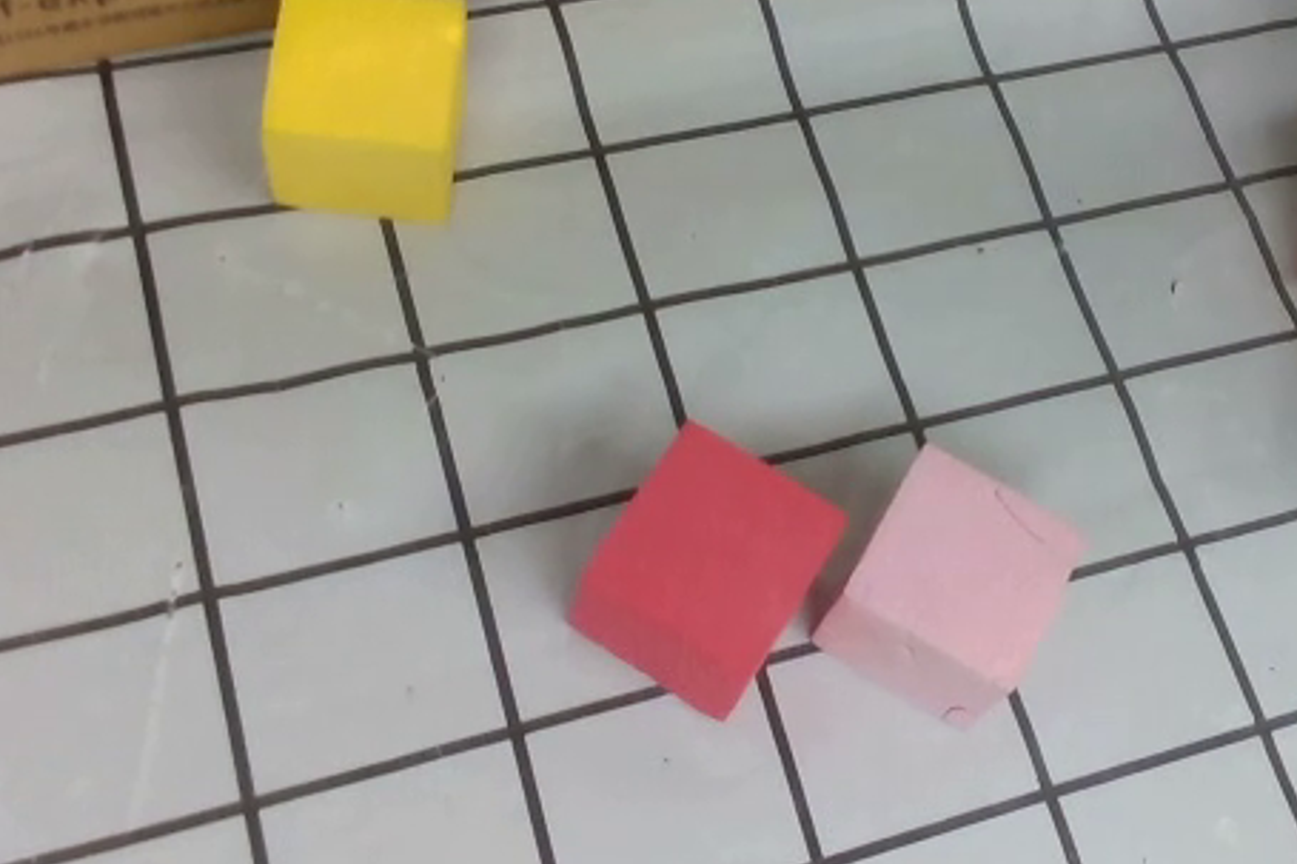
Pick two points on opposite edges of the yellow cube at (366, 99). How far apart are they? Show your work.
True size ≈ 3.6 cm
Endpoints: (269, 88), (459, 110)
Size in the image = √((459 - 269)² + (110 - 88)²) = 191 px
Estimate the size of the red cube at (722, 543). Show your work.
True size ≈ 4.6 cm
Endpoints: (640, 668), (773, 468)
Size in the image = √((773 - 640)² + (668 - 468)²) = 240 px
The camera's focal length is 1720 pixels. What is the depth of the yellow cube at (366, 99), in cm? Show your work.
Distance from the camera = focal length · true size / size in the image = 1720 · 3.6 / 191 = 32.4 cm
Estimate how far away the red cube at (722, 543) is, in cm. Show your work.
Distance from the camera = focal length · true size / size in the image = 1720 · 4.6 / 240 = 33.0 cm
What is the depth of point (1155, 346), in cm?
38.6
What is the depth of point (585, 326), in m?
0.364
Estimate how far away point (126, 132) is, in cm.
36.3
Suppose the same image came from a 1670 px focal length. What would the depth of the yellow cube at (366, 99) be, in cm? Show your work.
Distance from the camera = focal length · true size / size in the image = 1670 · 3.6 / 191 = 31.5 cm
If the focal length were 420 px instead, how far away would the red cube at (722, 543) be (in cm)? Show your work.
Distance from the camera = focal length · true size / size in the image = 420 · 4.6 / 240 = 8.0 cm
